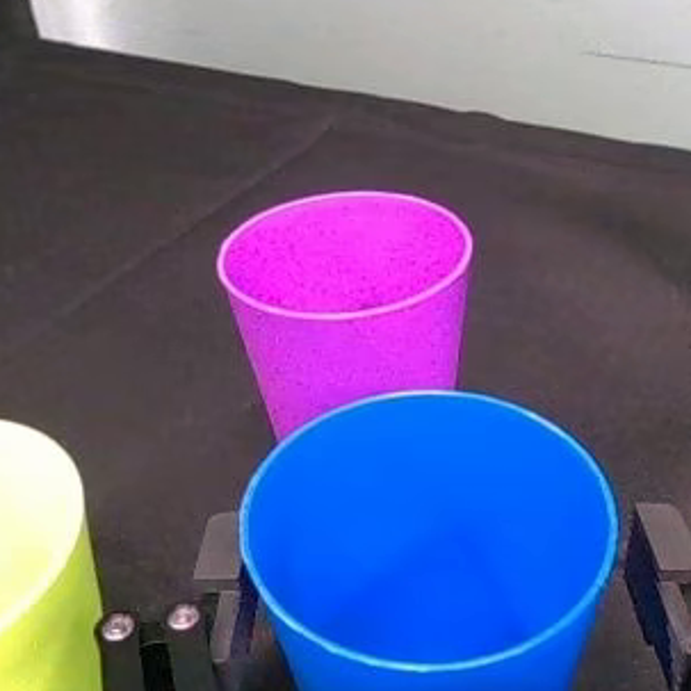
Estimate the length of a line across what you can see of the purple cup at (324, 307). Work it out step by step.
Real size ≈ 5.6 cm
Opposite edges: (238, 333), (468, 266)
Apparent size = √((468 - 238)² + (333 - 266)²) = 240 px
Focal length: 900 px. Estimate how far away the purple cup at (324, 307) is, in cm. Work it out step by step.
Depth = focal length · real size / apparent size = 900 · 5.6 / 240 = 21.0 cm
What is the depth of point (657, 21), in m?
0.680
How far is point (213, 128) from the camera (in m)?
0.506
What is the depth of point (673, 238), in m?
0.381
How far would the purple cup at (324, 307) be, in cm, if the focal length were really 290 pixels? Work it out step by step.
Depth = focal length · real size / apparent size = 290 · 5.6 / 240 = 6.8 cm
